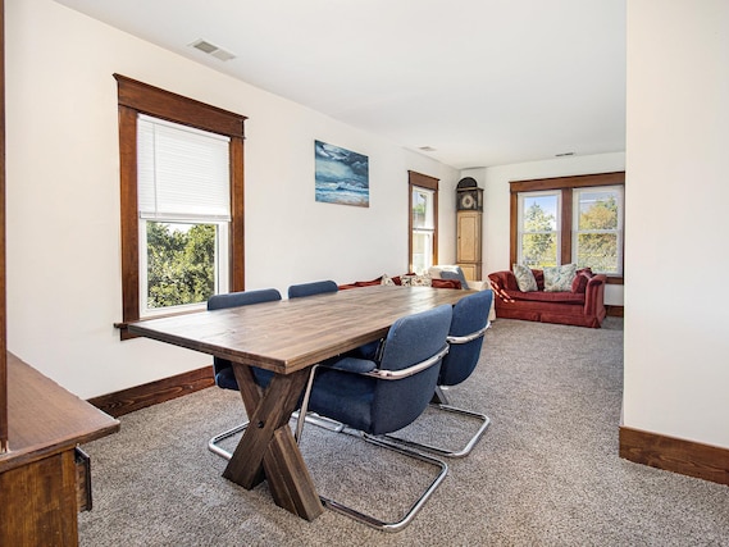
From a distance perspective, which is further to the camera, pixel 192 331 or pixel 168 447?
pixel 168 447

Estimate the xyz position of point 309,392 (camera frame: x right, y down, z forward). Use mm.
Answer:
(-239, 519, 1838)

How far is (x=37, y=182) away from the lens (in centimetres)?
250

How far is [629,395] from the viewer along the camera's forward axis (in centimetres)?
208

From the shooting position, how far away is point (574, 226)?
6.81m

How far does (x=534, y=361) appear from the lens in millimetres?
3937

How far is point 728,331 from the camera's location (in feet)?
6.00

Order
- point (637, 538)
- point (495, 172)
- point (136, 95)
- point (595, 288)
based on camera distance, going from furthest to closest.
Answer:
point (495, 172) → point (595, 288) → point (136, 95) → point (637, 538)

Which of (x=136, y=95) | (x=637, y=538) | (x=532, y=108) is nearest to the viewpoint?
(x=637, y=538)

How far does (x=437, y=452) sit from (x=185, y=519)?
121 cm

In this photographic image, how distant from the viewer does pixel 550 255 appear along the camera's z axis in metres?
7.06

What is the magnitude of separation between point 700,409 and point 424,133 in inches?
167

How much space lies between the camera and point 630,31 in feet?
6.50

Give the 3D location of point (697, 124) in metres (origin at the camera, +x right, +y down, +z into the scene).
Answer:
(1.51, -0.68, 1.86)

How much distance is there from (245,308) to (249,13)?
70.9 inches

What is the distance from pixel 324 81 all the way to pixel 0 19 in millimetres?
3234

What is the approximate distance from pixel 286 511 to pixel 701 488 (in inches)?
72.1

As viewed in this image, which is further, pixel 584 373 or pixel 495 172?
pixel 495 172

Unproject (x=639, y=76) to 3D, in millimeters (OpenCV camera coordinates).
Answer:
(1327, -951, 1981)

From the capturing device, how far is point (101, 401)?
9.14 ft

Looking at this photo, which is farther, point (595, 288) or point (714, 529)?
point (595, 288)

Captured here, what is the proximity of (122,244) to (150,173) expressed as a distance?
1.84 feet

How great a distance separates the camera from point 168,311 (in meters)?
3.25
